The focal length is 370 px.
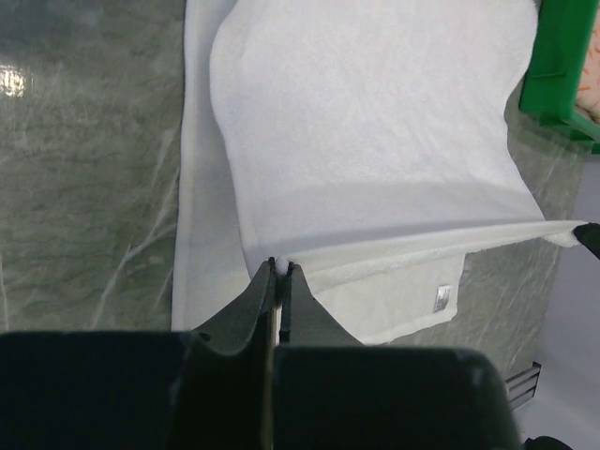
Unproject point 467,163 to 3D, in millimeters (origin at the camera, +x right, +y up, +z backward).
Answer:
(165, 62, -356)

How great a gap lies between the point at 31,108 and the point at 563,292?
0.841 m

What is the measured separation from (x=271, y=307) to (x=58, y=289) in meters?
0.151

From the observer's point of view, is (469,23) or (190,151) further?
(469,23)

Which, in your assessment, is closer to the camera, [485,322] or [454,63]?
[454,63]

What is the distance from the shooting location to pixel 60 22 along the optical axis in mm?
171

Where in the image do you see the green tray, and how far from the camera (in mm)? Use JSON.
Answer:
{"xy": [562, 66], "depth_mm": 416}

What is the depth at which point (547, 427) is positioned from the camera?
72.4cm

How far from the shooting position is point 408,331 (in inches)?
16.02

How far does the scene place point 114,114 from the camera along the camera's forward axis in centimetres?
19.2

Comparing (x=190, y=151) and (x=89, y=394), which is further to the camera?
(x=190, y=151)

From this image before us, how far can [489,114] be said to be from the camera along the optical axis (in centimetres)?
38.8

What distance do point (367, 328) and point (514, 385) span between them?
48.6 cm

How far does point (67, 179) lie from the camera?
0.185m

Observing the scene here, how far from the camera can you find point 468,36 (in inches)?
13.92

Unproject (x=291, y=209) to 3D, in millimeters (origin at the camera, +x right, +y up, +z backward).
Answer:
(-5, 12, -253)

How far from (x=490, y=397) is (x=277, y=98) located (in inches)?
9.23

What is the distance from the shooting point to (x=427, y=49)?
1.061 feet
